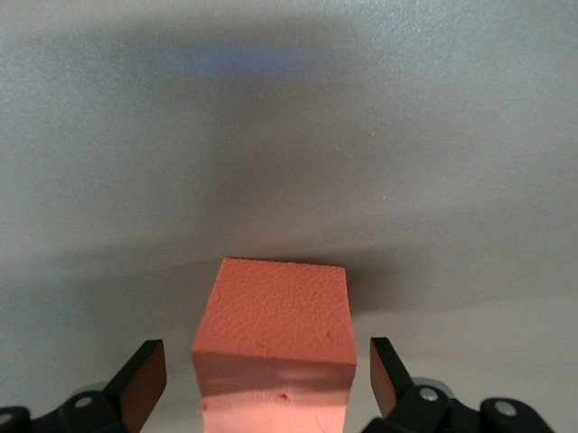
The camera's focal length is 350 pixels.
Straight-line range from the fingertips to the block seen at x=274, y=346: 4 centimetres.
